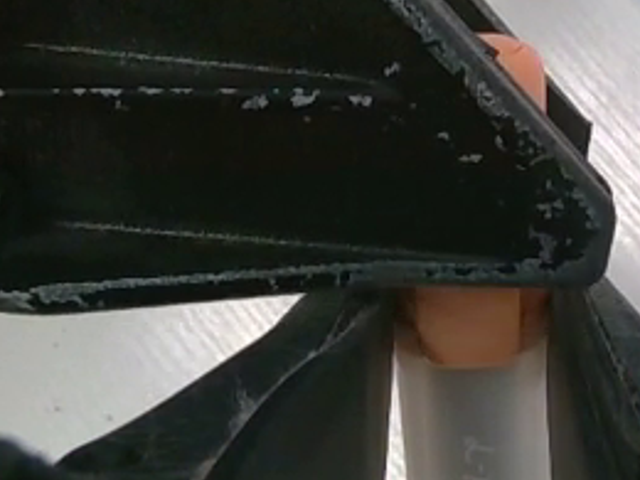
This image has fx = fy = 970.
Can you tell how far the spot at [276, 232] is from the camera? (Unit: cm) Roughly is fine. 12 cm
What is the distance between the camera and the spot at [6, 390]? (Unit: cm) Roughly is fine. 32 cm
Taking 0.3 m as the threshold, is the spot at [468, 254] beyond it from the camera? no
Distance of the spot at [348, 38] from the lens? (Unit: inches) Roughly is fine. 4 in
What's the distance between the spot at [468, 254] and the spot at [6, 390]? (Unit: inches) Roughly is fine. 9 in
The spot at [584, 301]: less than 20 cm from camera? yes
